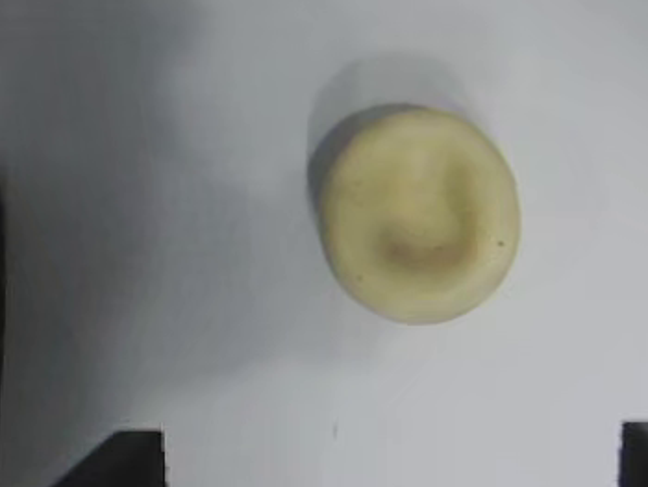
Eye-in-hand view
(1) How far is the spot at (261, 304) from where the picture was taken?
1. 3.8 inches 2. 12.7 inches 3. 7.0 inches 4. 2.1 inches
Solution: 2. 12.7 inches
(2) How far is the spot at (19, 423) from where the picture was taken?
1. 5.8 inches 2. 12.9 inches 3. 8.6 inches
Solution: 2. 12.9 inches
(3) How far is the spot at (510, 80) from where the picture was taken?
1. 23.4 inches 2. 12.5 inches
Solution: 2. 12.5 inches
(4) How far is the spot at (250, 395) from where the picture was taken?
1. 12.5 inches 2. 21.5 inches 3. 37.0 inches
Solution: 1. 12.5 inches
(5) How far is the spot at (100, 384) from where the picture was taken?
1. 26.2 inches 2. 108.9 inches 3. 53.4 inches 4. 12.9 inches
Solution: 4. 12.9 inches
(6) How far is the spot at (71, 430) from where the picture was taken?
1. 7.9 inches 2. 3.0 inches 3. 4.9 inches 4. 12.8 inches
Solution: 4. 12.8 inches
